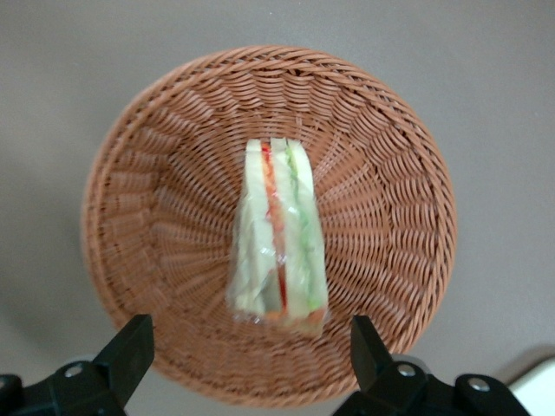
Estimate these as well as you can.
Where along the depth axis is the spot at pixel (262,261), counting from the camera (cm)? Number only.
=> 21.1
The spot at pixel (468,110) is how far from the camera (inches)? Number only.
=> 11.5
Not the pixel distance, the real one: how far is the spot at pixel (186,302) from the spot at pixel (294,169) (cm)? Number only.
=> 16.8
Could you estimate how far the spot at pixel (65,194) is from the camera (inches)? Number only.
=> 12.6
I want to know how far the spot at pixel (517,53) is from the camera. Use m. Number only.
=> 0.282
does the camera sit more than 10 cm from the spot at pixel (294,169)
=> Yes
